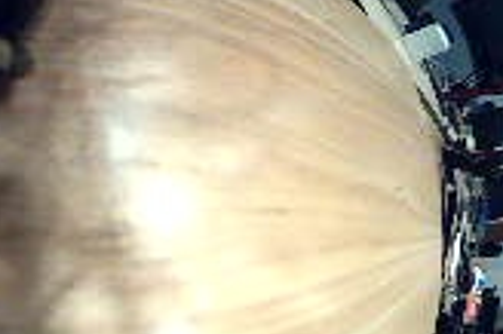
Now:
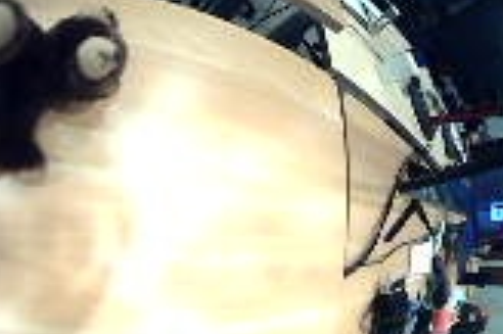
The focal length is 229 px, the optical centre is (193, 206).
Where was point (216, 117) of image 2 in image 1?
[348, 149]
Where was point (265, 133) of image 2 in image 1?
[398, 166]
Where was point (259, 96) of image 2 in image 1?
[375, 89]
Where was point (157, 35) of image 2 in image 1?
out of view
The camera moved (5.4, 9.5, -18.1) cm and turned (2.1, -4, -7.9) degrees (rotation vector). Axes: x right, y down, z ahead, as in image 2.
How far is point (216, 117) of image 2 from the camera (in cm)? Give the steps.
Same point in image 1: (348, 149)
Lens distortion: too large to triangulate
Depth by eye ≈ 26.9 cm
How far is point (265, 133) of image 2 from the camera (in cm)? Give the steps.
Same point in image 1: (398, 166)
Lens distortion: too large to triangulate
Depth by eye ≈ 29.3 cm
